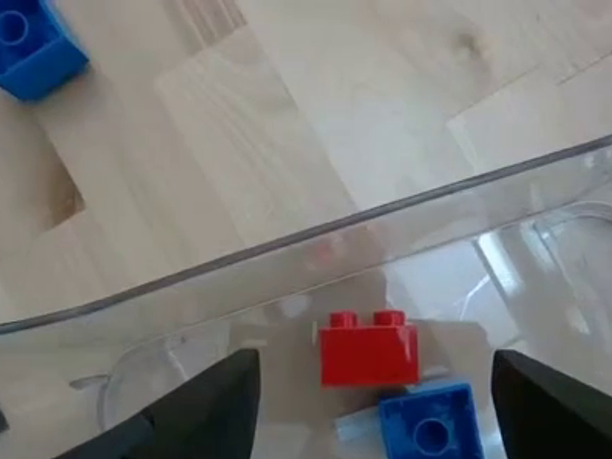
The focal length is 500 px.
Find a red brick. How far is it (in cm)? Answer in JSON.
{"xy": [370, 348], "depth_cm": 16.7}
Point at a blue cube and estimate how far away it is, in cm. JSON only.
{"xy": [431, 436], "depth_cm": 17.3}
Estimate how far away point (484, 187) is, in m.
0.199
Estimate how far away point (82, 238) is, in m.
0.203
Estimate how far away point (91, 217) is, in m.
0.203
